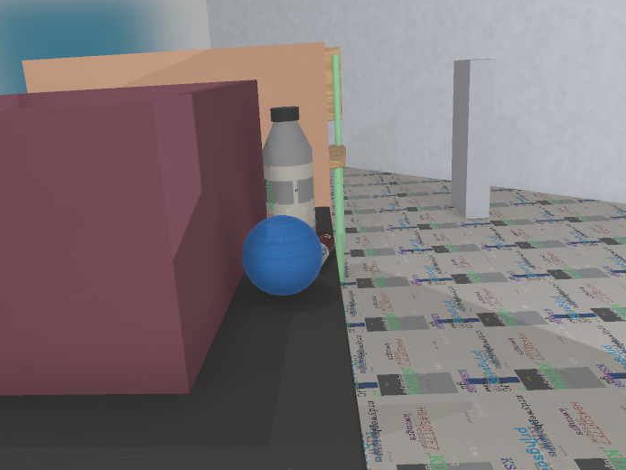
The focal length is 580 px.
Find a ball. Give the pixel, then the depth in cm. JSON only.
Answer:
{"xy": [282, 255], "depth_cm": 44.6}

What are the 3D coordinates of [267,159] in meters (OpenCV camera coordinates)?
(-0.047, -0.079, 0.601)

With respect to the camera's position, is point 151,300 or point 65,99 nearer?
point 151,300

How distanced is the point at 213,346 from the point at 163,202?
13.1 cm

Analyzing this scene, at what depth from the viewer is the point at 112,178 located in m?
0.307

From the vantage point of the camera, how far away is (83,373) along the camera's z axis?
0.342 m

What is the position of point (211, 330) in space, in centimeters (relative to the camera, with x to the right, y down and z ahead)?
(-7.2, 6.7, 40.6)

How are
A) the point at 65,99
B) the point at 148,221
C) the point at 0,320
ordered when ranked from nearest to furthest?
1. the point at 148,221
2. the point at 0,320
3. the point at 65,99

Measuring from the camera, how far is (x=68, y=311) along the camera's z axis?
0.330 meters

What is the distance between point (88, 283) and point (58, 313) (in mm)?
28

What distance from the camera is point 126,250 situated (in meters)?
0.318

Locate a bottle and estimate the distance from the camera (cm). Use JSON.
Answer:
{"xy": [288, 168], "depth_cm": 59.5}

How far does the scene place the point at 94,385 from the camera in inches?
13.54

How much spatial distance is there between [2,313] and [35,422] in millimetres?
67

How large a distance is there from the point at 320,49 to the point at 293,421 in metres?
0.815

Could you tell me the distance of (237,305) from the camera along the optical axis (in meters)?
0.466

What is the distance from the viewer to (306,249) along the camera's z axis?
0.453m

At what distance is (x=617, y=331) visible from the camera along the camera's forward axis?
1.702 meters

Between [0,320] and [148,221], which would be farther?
[0,320]
